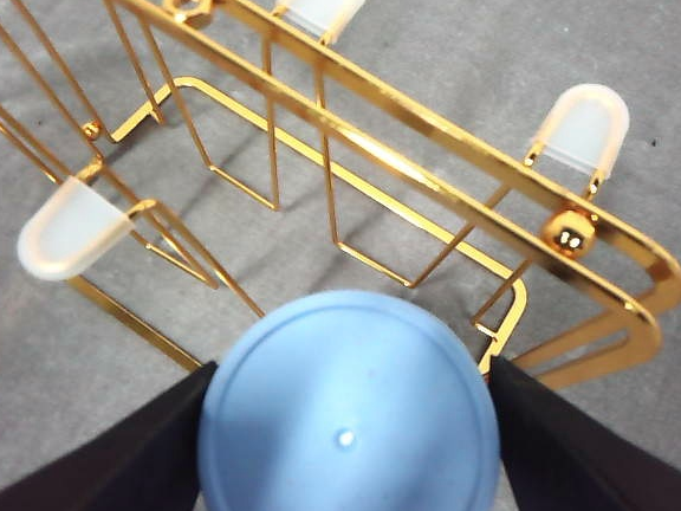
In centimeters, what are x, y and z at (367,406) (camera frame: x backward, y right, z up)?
(-10.6, 0.5, -3.0)

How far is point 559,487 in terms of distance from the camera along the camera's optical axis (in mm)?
86

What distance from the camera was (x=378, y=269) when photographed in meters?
0.270

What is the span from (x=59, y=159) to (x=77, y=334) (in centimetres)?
9.8

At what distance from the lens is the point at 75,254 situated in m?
0.124

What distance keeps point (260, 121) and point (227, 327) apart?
117 millimetres

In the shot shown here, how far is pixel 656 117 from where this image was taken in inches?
11.73

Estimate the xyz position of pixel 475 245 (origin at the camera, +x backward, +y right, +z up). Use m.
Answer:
(-0.276, 0.070, 0.005)

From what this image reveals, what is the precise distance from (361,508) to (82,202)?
92 mm

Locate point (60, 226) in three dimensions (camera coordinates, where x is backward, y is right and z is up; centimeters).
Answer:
(-12.6, -6.5, 0.7)

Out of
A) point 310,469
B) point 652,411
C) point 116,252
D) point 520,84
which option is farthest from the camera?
point 520,84

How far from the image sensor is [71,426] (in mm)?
250

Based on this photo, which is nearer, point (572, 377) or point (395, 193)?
point (572, 377)

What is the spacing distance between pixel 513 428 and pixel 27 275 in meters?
0.256

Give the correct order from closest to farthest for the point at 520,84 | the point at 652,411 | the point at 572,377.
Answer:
1. the point at 572,377
2. the point at 652,411
3. the point at 520,84

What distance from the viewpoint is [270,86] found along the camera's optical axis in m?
0.105

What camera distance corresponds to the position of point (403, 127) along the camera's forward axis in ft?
0.979

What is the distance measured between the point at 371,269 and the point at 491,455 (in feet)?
0.570

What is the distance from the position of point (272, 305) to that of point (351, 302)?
154mm

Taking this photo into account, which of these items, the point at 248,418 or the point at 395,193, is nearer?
the point at 248,418

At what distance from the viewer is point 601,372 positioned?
11.8cm

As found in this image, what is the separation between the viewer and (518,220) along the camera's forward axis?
0.919ft

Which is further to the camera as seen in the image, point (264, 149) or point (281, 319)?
point (264, 149)
